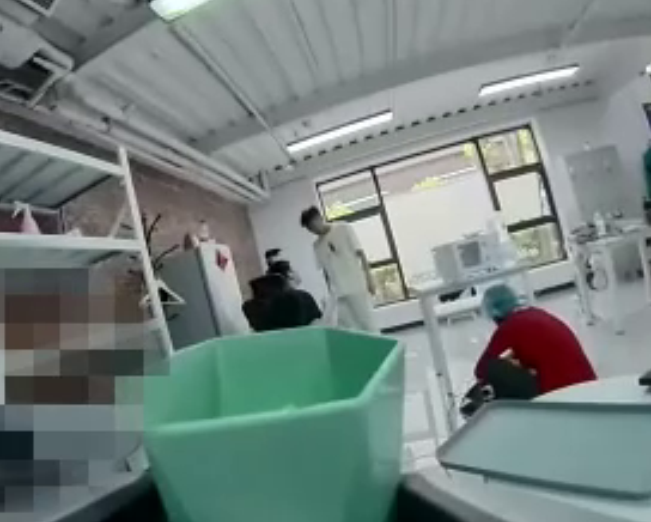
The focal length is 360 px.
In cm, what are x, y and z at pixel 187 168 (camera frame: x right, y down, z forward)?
(-141.1, -99.0, 358.7)

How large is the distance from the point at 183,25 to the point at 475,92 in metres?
3.70

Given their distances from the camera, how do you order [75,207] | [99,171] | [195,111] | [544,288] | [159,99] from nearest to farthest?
[99,171] < [75,207] < [159,99] < [195,111] < [544,288]

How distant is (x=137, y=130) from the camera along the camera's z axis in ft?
8.35

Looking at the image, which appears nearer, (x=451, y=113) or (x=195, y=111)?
(x=195, y=111)

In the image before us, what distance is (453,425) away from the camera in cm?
196.9

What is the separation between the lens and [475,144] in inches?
205.73

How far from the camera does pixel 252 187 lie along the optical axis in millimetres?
4747

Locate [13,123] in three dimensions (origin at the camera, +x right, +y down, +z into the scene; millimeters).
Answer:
(-1891, -924, 1719)

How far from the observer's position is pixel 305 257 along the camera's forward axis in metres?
5.24

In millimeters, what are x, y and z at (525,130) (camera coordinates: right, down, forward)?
(3007, -1975, 5143)

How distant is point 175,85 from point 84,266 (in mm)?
1767

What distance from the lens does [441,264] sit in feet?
7.87

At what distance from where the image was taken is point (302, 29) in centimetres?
256.1

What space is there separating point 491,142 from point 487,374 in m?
4.49

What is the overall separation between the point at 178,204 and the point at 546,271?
187.73 inches

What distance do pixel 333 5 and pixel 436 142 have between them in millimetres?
3247

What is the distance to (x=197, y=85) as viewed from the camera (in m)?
2.82

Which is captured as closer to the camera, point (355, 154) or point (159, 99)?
point (159, 99)

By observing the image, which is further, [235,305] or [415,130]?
[415,130]

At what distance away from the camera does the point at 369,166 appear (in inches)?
209.68

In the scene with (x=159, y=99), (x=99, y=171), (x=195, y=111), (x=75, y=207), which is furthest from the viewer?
(x=195, y=111)

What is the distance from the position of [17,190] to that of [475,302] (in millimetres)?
2979
